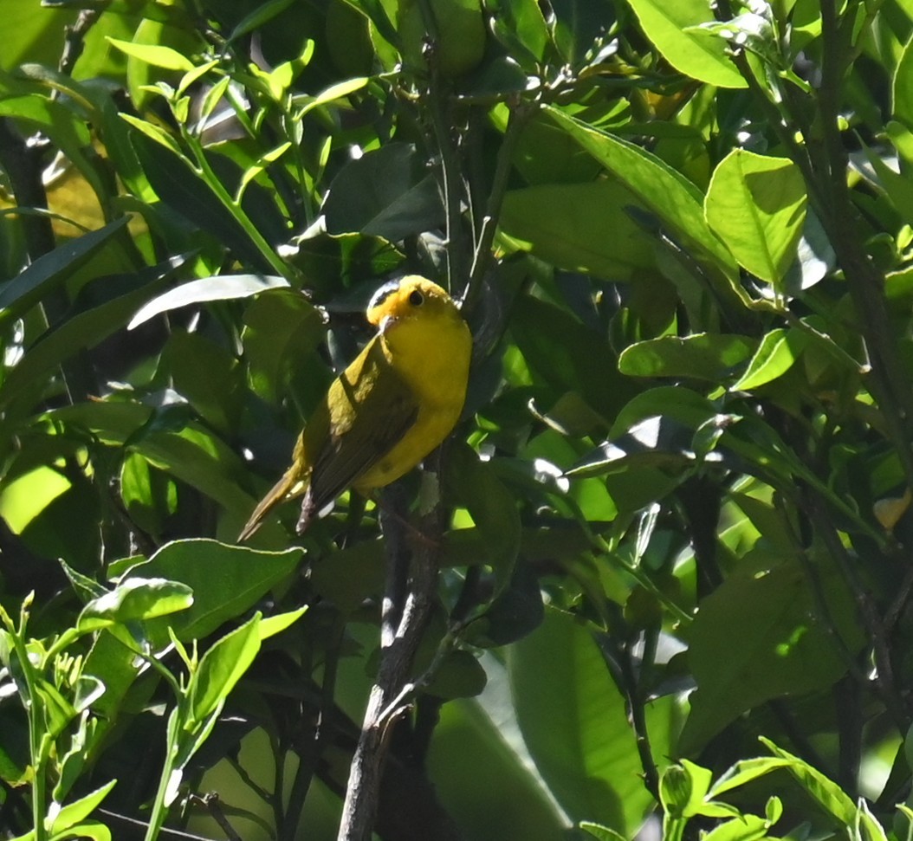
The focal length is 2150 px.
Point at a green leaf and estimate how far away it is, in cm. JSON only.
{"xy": [576, 724], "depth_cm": 69.2}
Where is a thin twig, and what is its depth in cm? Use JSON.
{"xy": [495, 199], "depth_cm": 60.4}
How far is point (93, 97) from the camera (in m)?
0.693
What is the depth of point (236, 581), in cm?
55.1
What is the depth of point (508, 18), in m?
0.621
